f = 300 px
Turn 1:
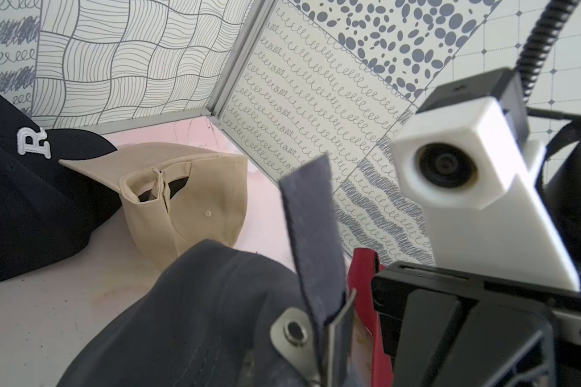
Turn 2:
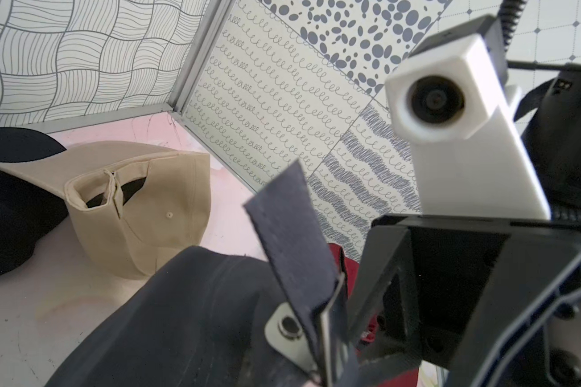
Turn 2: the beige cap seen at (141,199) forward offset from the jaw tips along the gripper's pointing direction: 0.277 m
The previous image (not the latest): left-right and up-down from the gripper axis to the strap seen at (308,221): 0.010 m to the right, 0.054 m up
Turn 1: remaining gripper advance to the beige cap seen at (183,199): 0.294 m
